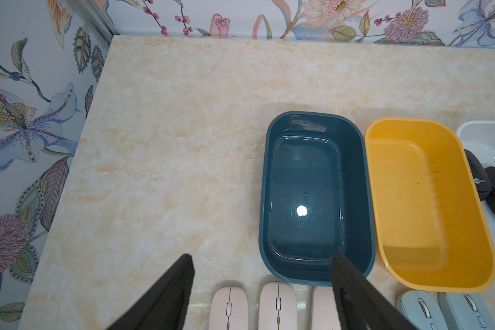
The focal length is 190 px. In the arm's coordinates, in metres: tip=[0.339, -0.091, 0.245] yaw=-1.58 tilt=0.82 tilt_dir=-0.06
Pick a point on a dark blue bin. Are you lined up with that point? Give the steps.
Dark blue bin: at (316, 207)
Spot straight below the gripper: (258, 244)
Error right in the picture: about 0.105 m
Error up in the picture: about 0.054 m
Picture right, in the arm's axes = (cos(yaw), sin(yaw)) = (cos(-1.58), sin(-1.58)) = (-0.009, -1.000)
Picture up, in the arm's axes = (-sin(yaw), cos(yaw)) = (1.000, -0.009)
Move = error right * picture right + error up * picture up = 0.105 * (-0.009, -1.000) + 0.054 * (1.000, -0.009) = (0.053, -0.105) m
New position = tip + move = (0.339, -0.091) + (0.053, -0.105) = (0.392, -0.196) m
Distance to move = sqrt(0.053^2 + (-0.105)^2) = 0.118 m
Lined up (within 0.02 m)? 0.118 >= 0.02, so no
